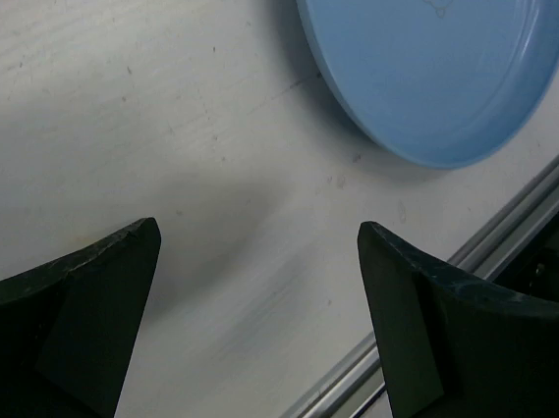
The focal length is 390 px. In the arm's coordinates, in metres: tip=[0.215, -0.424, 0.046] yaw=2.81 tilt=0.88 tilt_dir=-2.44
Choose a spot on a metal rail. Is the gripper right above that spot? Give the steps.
Metal rail: pixel (475, 261)
Spot straight below the gripper: (226, 215)
Gap right in the picture ≈ 0.194 m
Gap up in the picture ≈ -0.059 m
Picture right, in the arm's axes = (cos(yaw), sin(yaw)) = (cos(2.81), sin(2.81)) = (-0.946, 0.326)
Picture up, in the arm's axes = (-sin(yaw), cos(yaw)) = (-0.326, -0.946)
Move = gap right × picture right + gap up × picture up = 0.194 × (-0.946, 0.326) + (-0.059) × (-0.326, -0.946) = (-0.164, 0.119) m
Goal = tip + move = (0.215, -0.424) + (-0.164, 0.119) = (0.051, -0.305) m
Distance to move = √((-0.164)² + 0.119²) = 0.203 m
Lined up (within 0.02 m)? 0.203 ≥ 0.02, so no
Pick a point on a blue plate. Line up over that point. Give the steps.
Blue plate: pixel (435, 45)
Spot straight below the gripper: (226, 215)
Gap right in the picture ≈ 0.124 m
Gap up in the picture ≈ 0.083 m
Picture right, in the arm's axes = (cos(yaw), sin(yaw)) = (cos(2.81), sin(2.81)) = (-0.946, 0.326)
Picture up, in the arm's axes = (-sin(yaw), cos(yaw)) = (-0.326, -0.946)
Move = gap right × picture right + gap up × picture up = 0.124 × (-0.946, 0.326) + 0.083 × (-0.326, -0.946) = (-0.144, -0.038) m
Goal = tip + move = (0.215, -0.424) + (-0.144, -0.038) = (0.071, -0.462) m
Distance to move = √((-0.144)² + (-0.038)²) = 0.149 m
Already lined up (within 0.02 m)? 0.149 ≥ 0.02, so no
